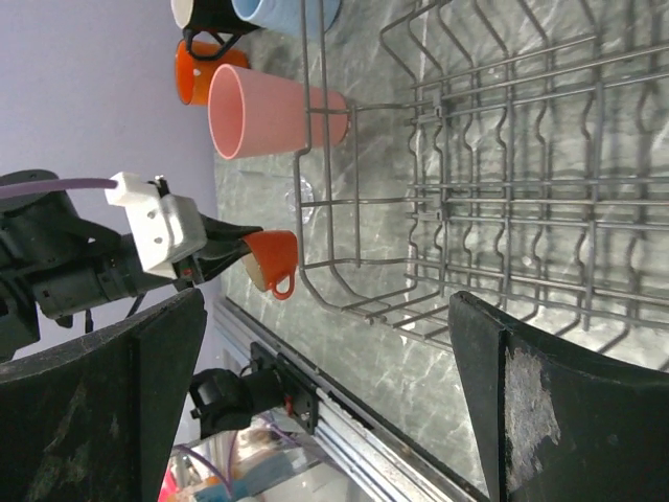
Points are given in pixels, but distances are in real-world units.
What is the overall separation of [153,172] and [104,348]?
0.740m

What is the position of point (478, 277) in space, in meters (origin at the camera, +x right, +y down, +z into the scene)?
(0.113, 0.025, 0.342)

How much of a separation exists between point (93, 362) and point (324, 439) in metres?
0.563

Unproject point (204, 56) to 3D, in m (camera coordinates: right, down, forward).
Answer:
(-0.184, -0.255, 0.543)

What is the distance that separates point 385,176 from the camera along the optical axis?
41.5 cm

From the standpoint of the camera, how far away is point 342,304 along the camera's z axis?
0.504 m

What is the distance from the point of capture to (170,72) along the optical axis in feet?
2.374

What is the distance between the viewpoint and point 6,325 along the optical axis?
316 mm

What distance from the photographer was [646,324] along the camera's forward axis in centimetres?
24.4

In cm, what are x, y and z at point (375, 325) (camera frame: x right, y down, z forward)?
(3.7, 8.6, 45.8)

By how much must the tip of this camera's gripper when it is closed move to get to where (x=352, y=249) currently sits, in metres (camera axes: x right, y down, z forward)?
(0.015, -0.015, 0.324)

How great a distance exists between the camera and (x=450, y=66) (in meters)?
0.337

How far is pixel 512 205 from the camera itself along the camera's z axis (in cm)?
30.9

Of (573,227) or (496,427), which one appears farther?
(573,227)

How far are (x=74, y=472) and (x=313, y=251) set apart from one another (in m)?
0.468

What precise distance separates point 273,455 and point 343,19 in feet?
2.821

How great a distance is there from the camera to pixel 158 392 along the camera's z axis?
4.20 inches

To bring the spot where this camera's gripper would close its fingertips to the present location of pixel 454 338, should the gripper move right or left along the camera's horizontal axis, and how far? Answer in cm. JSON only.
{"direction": "right", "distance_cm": 4.2}

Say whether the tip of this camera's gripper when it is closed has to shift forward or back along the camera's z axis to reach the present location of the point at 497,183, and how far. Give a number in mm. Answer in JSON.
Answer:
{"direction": "forward", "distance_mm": 159}

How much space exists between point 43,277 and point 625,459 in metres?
0.385

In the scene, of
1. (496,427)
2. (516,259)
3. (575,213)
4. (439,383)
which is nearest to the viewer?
(496,427)

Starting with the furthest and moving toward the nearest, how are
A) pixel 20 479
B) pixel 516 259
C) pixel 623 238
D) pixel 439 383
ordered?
1. pixel 439 383
2. pixel 516 259
3. pixel 623 238
4. pixel 20 479

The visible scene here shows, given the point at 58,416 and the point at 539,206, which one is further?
the point at 539,206

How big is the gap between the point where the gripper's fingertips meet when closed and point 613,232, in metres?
0.207

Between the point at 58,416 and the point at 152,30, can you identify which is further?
the point at 152,30

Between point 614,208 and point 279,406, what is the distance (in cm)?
54.4

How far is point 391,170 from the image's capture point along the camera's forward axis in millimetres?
407
